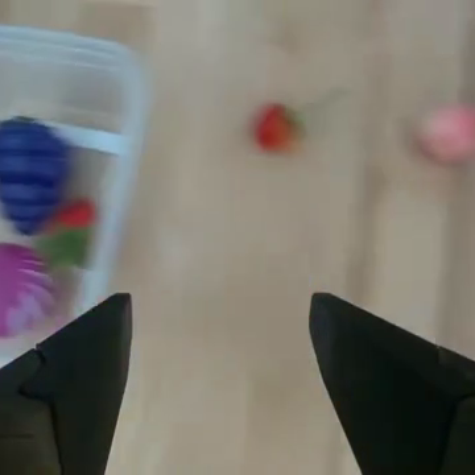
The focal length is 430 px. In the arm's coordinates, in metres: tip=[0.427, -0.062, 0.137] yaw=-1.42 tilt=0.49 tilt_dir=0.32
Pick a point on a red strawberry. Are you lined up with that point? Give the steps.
Red strawberry: at (277, 131)
Going straight down, the gripper lands at: (225, 305)
Offset right in the picture ≈ 0.031 m
Offset up in the picture ≈ 0.096 m
Picture right, in the arm's axes = (cos(yaw), sin(yaw)) = (cos(-1.42), sin(-1.42)) = (0.150, -0.989)
Picture up, in the arm's axes = (-sin(yaw), cos(yaw)) = (0.989, 0.150)
Move = offset right × picture right + offset up × picture up = 0.031 × (0.150, -0.989) + 0.096 × (0.989, 0.150) = (0.100, -0.016) m
New position = tip + move = (0.427, -0.062) + (0.100, -0.016) = (0.527, -0.078) m
Distance to move = √(0.100² + (-0.016)²) = 0.101 m
Lined up (within 0.02 m)? 0.101 ≥ 0.02, so no
